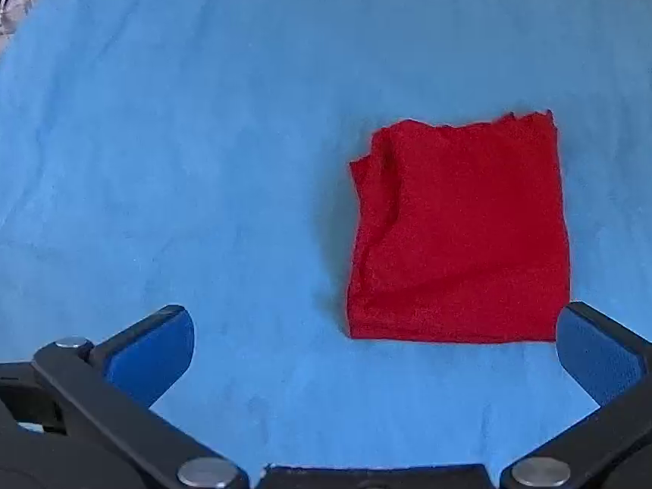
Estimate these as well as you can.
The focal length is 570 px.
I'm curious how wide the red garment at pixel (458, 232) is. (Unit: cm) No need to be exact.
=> 22
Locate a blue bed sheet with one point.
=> (246, 80)
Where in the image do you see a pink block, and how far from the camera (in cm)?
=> No pink block visible.
